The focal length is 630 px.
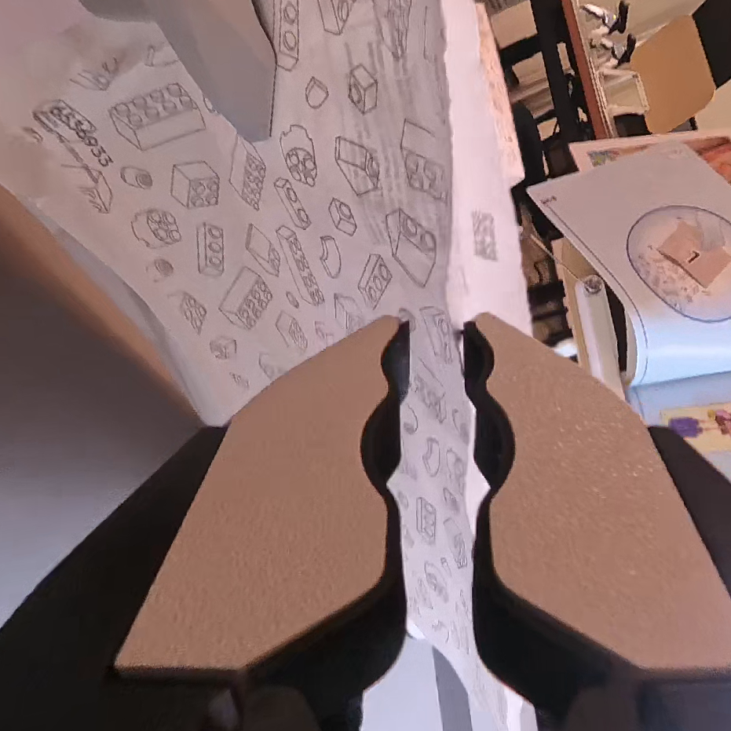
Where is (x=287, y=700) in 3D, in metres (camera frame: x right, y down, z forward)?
(-0.007, 0.032, 0.061)

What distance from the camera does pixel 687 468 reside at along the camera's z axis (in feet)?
0.273

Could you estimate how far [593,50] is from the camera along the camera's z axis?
228.4 centimetres

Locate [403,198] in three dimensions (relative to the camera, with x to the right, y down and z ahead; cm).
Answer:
(1.1, -4.1, 15.5)

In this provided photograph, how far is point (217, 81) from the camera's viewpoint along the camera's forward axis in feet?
0.546

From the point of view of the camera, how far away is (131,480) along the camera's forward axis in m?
0.267

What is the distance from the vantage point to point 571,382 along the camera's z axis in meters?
0.102

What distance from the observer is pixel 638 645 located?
0.205 ft

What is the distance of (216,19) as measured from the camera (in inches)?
6.21

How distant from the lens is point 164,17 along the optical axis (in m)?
0.157

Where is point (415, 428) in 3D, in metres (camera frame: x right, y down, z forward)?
(0.016, 0.017, 0.176)

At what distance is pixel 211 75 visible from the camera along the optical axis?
16.5cm
